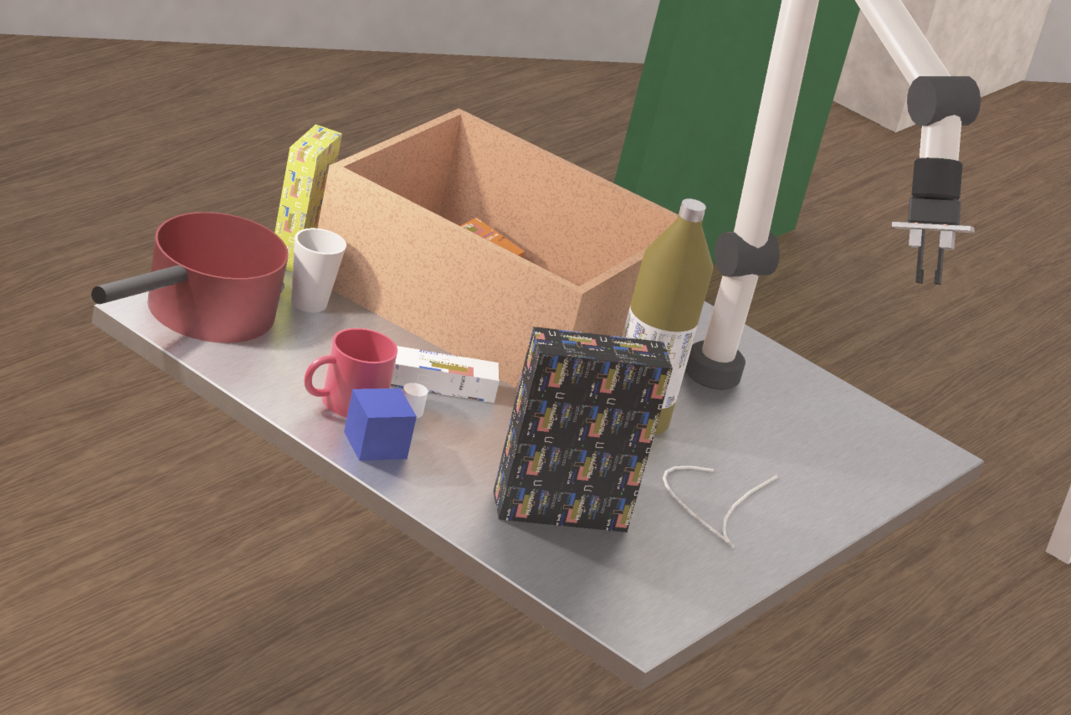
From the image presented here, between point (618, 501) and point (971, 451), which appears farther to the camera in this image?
point (971, 451)

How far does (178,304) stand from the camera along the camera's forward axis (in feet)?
10.51

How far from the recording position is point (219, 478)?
4.18 metres

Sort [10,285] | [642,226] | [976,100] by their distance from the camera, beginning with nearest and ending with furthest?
1. [976,100]
2. [642,226]
3. [10,285]

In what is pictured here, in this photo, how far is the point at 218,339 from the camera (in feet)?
10.57

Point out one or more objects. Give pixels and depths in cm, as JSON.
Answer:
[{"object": "bottle", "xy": [672, 295], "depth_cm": 314.6}, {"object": "box", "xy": [581, 429], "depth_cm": 296.3}]

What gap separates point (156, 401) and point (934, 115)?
1.81m

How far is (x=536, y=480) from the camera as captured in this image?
2992 mm

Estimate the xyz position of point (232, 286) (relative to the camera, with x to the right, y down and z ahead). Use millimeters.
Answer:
(-378, -88, 3183)

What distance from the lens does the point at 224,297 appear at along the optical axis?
10.463ft

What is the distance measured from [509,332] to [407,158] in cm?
35.2

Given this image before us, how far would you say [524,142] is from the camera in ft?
11.53

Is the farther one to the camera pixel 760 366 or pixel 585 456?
pixel 760 366

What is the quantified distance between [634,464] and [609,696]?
3.234 ft

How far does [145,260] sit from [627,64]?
165.0cm

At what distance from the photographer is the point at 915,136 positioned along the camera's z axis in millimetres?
5993

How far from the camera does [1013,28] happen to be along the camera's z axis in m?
6.23

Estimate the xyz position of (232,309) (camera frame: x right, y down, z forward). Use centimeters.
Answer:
(-38.0, -6.0, 320.2)
